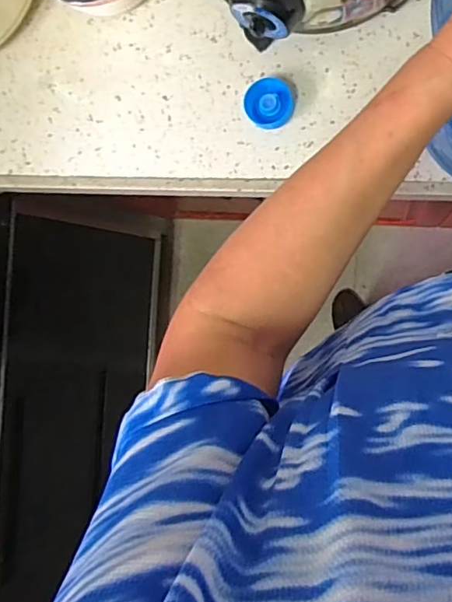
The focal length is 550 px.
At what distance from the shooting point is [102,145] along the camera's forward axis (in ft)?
2.375

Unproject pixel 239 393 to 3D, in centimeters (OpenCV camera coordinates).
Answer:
(0.8, 4.9, 30.3)

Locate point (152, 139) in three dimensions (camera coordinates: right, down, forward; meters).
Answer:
(-0.091, -0.206, 0.705)

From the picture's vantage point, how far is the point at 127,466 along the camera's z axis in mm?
281

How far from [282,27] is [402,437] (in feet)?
1.550

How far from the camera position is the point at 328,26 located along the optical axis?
1.932 feet

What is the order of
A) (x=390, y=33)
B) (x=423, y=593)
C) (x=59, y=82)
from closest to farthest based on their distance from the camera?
(x=423, y=593), (x=390, y=33), (x=59, y=82)

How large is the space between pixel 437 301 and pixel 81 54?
0.599 meters

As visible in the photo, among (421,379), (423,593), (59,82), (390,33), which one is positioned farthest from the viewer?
(59,82)

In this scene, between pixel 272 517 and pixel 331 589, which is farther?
pixel 272 517

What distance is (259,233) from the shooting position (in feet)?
1.127

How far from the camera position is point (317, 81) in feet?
2.117

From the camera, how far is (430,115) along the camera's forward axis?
0.314m

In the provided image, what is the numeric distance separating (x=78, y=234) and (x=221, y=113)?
57.9 cm

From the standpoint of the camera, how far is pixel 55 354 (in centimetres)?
110.8

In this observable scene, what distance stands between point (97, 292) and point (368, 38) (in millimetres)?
794

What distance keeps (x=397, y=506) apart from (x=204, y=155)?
549 mm

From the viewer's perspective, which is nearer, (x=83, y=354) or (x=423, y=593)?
(x=423, y=593)

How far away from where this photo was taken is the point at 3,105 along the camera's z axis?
0.762 meters

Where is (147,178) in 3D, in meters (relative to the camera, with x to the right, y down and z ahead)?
(-0.098, -0.157, 0.711)

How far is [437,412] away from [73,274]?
99.7 centimetres

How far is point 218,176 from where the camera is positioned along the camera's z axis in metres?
0.682

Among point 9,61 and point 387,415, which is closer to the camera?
point 387,415
